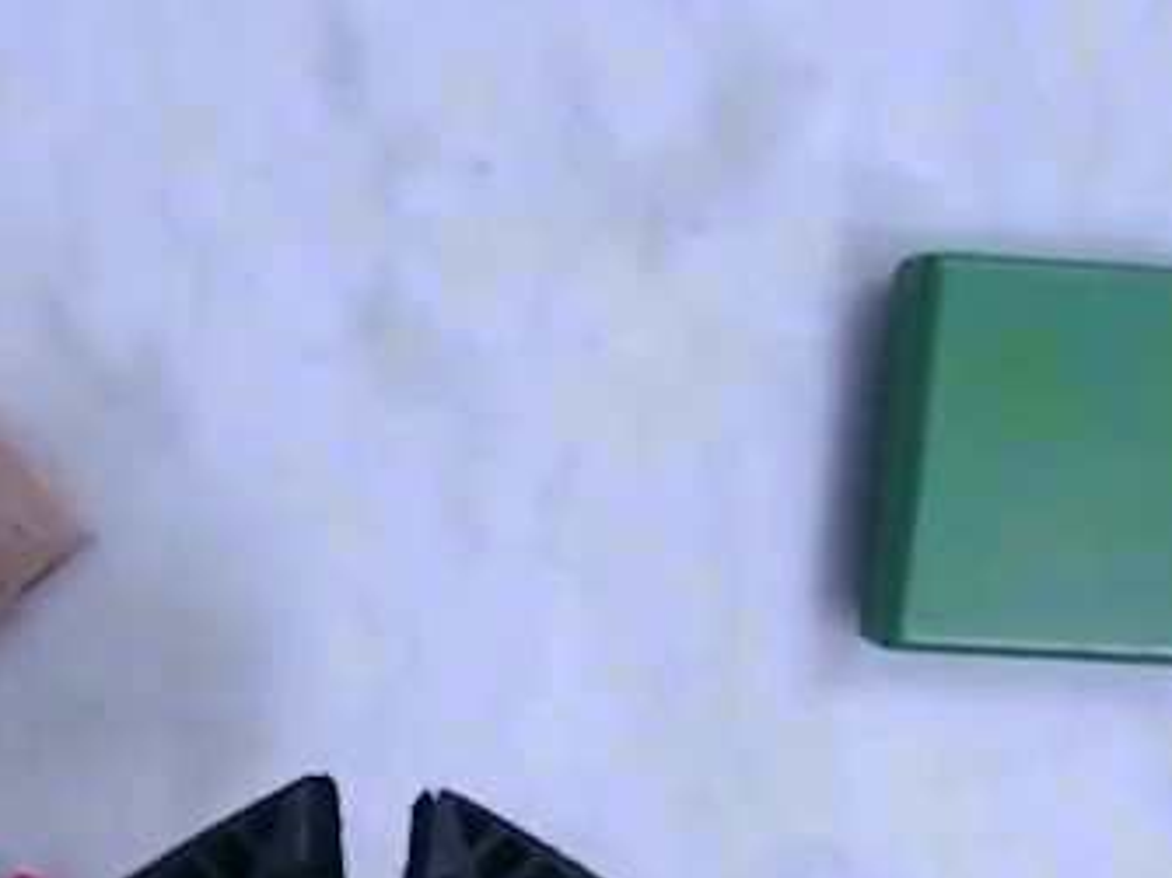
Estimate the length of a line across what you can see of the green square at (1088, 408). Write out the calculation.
True size ~ 3.4 cm
Edge pixels: (1071, 659), (1099, 265)
Apparent size = sqrt((1099 - 1071)**2 + (659 - 265)**2) = 395 px
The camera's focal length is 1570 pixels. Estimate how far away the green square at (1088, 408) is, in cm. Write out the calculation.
Depth = focal length * true size / apparent size = 1570 * 3.4 / 395 = 13.5 cm
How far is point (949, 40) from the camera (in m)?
0.142
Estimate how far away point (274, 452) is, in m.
0.145
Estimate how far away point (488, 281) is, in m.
0.144
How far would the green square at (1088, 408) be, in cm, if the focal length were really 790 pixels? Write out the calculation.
Depth = focal length * true size / apparent size = 790 * 3.4 / 395 = 6.8 cm
